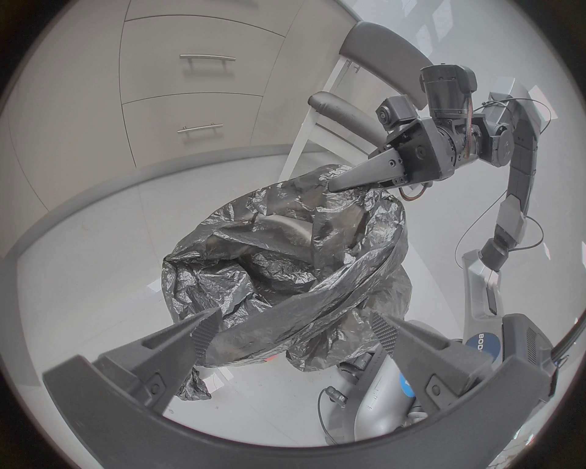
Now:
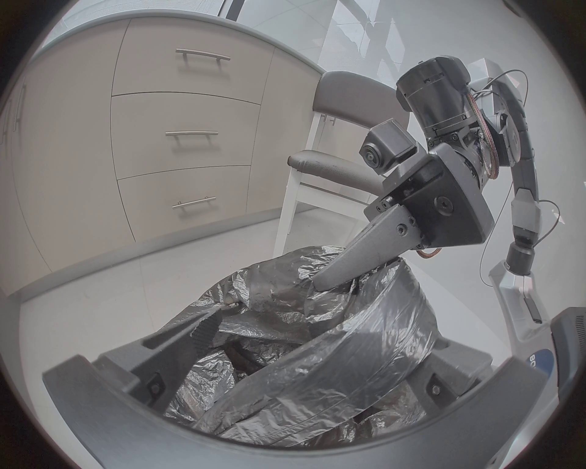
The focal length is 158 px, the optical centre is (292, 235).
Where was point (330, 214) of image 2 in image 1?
[332, 161]
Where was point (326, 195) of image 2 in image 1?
[338, 140]
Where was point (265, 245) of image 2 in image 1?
[264, 179]
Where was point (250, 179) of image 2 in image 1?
[259, 111]
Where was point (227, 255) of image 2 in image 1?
[227, 185]
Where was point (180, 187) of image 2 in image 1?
[187, 111]
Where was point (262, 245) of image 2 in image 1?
[262, 179]
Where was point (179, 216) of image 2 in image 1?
[183, 142]
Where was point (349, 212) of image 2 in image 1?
[355, 161]
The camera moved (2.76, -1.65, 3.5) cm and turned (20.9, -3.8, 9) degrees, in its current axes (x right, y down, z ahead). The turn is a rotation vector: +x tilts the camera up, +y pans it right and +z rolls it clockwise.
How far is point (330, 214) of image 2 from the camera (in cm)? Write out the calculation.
Same point in image 1: (332, 161)
Lens distortion: small
With the camera's turn undone = (332, 161) rotated by (-20.9, 3.8, -9) degrees = (332, 217)
Shift in y = 217 - 214 = 3 px, too small to triangulate
Depth ~ 117.8 cm
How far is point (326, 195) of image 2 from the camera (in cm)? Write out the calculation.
Same point in image 1: (338, 140)
Lens distortion: too large to triangulate
Depth ~ 33.2 cm
